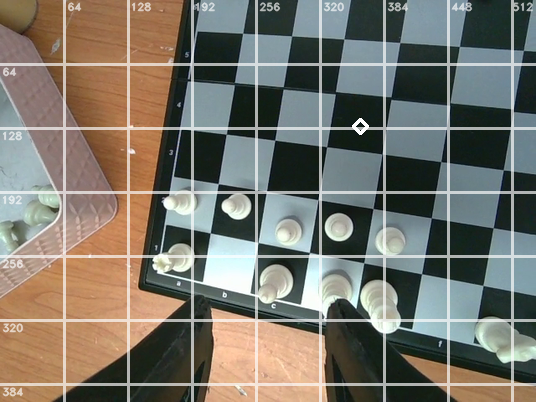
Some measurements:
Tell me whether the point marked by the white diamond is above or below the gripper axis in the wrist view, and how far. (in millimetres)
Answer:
In the eye-in-hand camera, the up/down gap between the gripper's aim and the point marked by the white diamond is 23 millimetres up.
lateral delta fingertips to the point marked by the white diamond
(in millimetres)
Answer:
The TCP must translate sideways to align with the point marked by the white diamond, by 51 millimetres to the right.
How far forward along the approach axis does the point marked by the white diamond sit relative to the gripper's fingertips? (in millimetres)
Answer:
Moving straight along its axis, the tool tip reaches the level of the point marked by the white diamond after 119 millimetres.
